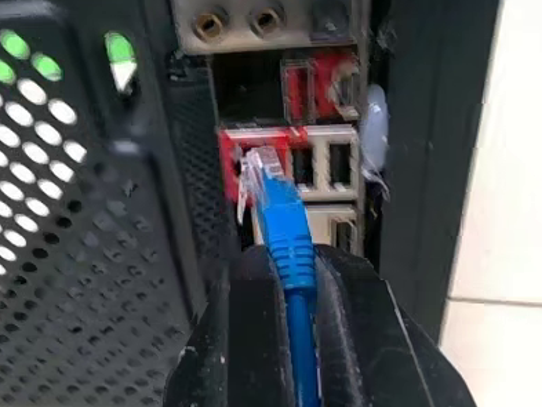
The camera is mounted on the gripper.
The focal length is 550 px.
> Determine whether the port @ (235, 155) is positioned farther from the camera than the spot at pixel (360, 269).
yes
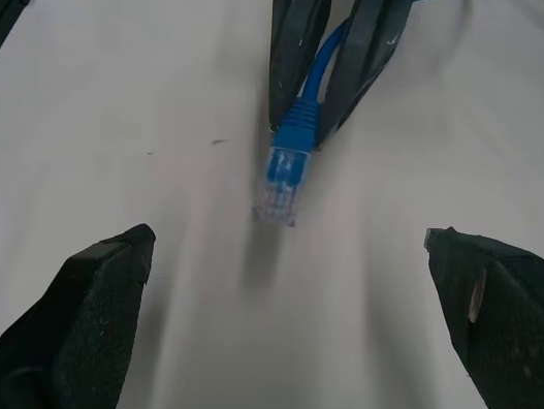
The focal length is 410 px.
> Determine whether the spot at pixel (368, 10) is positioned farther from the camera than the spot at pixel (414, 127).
no
